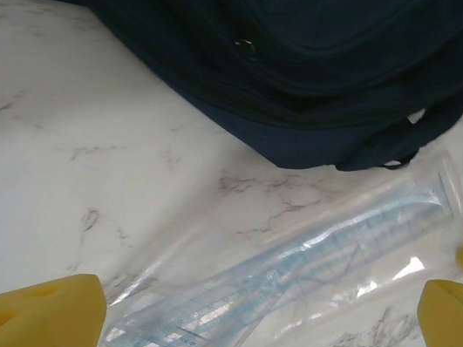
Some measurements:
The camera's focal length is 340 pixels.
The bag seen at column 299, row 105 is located 13.6 centimeters from the end effector's fingertips.
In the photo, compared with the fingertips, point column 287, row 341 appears lower.
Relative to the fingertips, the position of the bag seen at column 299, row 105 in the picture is higher.
